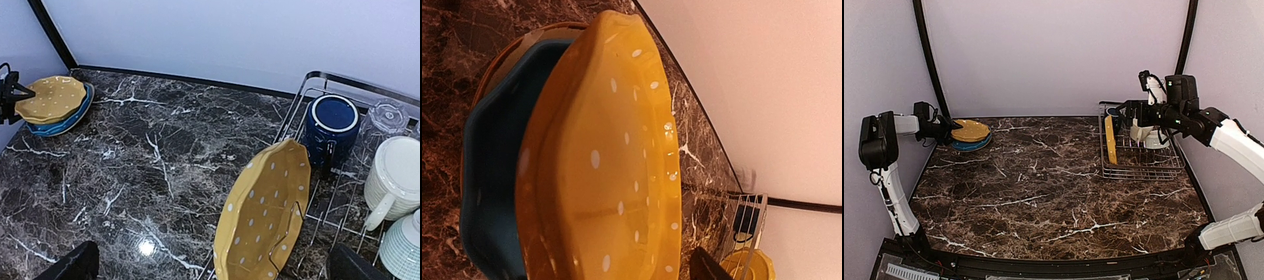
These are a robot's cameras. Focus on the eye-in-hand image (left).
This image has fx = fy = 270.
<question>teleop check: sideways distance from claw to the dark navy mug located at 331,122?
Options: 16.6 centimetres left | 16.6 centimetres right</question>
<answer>16.6 centimetres right</answer>
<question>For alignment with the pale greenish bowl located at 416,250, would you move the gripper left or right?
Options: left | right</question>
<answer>right</answer>
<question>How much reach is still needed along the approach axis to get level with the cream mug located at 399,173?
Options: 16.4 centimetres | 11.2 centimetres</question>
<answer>16.4 centimetres</answer>
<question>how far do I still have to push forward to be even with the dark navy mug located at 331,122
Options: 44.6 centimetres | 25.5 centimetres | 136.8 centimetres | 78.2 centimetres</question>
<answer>25.5 centimetres</answer>
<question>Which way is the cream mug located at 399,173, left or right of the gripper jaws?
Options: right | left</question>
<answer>right</answer>
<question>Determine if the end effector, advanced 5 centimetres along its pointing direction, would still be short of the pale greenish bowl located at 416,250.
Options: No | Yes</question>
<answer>Yes</answer>
